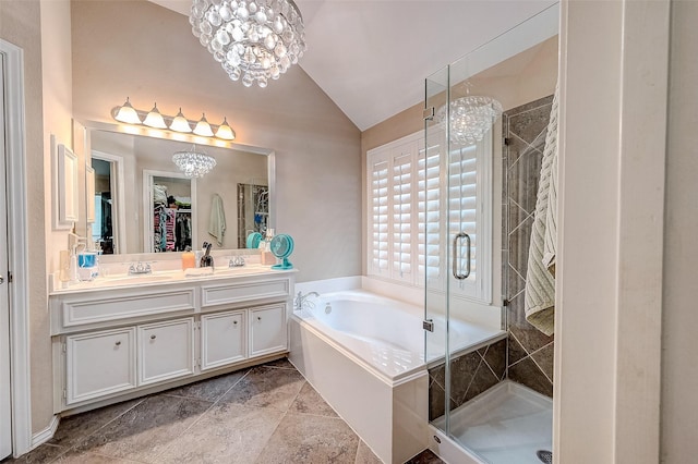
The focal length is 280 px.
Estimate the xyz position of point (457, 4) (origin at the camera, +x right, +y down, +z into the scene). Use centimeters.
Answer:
(73, -154, 191)

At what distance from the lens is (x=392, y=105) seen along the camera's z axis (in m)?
2.96

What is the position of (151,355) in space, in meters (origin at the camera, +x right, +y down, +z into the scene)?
(-1.40, 0.88, 2.00)

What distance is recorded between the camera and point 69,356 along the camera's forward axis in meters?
1.74

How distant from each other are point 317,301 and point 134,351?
154 cm

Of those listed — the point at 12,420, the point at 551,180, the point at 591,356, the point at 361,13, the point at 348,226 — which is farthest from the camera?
the point at 348,226

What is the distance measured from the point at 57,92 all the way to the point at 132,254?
1.19m

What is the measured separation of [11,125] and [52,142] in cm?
23

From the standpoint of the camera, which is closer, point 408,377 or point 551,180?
point 551,180

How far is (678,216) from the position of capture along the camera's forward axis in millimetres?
325

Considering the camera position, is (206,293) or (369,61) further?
(369,61)

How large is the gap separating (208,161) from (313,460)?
7.98 feet

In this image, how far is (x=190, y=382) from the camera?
7.24ft

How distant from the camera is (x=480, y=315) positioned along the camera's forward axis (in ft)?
7.34

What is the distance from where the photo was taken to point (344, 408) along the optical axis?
1.82m

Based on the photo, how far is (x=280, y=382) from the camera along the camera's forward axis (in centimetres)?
225

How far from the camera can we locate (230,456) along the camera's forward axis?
1534 mm

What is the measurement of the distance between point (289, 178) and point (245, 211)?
22.9 inches

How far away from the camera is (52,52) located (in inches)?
67.7

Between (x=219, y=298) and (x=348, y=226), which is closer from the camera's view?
(x=219, y=298)

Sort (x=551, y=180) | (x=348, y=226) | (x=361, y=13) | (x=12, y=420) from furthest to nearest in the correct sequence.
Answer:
1. (x=348, y=226)
2. (x=361, y=13)
3. (x=12, y=420)
4. (x=551, y=180)

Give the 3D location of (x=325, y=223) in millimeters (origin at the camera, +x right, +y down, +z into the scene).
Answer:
(-269, -94, 3244)

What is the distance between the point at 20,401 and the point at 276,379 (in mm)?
1436
